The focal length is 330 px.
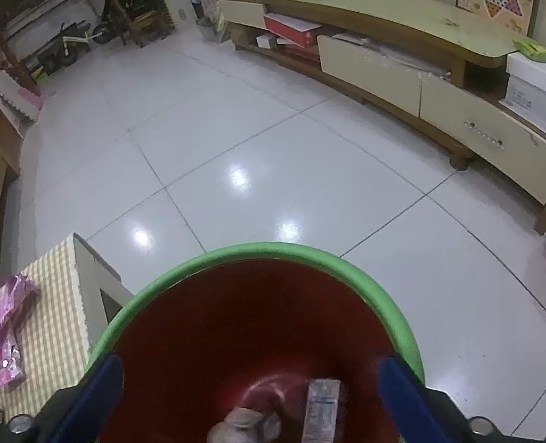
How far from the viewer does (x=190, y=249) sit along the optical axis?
2.977 ft

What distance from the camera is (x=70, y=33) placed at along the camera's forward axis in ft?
10.25

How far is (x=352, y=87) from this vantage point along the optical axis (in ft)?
3.87

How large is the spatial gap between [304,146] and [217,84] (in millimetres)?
749

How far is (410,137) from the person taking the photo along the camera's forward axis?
104.7cm

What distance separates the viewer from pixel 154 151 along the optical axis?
128.1 cm

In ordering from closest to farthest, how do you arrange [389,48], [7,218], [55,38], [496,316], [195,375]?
[195,375]
[496,316]
[389,48]
[7,218]
[55,38]

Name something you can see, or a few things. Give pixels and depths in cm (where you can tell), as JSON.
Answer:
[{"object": "long low cabinet", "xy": [382, 48], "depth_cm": 94.7}, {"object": "white milk carton", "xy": [320, 422], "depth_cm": 31.8}, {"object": "pink foil wrapper", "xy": [2, 339], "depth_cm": 26.0}, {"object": "crumpled printed paper cup", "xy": [242, 436]}]

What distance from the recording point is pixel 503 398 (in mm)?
504

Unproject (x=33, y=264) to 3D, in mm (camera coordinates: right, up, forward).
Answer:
(-322, -48, 353)

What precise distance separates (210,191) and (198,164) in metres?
0.16

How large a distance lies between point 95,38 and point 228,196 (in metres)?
3.84

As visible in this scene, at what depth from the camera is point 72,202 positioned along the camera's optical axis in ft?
3.97

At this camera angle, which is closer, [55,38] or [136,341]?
[136,341]

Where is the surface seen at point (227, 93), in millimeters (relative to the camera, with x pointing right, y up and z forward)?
(-206, 615, 1469)

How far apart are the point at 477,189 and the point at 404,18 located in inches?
22.13

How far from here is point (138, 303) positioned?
253 mm

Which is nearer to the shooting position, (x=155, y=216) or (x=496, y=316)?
(x=496, y=316)
